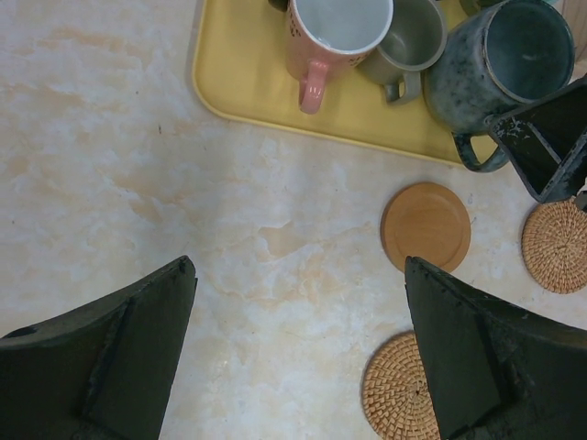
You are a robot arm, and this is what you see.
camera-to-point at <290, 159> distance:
31.1 centimetres
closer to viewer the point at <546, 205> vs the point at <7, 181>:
The point at <7, 181>
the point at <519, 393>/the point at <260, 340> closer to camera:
The point at <519, 393>
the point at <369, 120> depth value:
32.4 centimetres
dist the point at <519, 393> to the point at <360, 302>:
25.4 centimetres
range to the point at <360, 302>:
32.2 centimetres
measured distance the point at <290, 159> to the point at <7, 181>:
21.8 centimetres
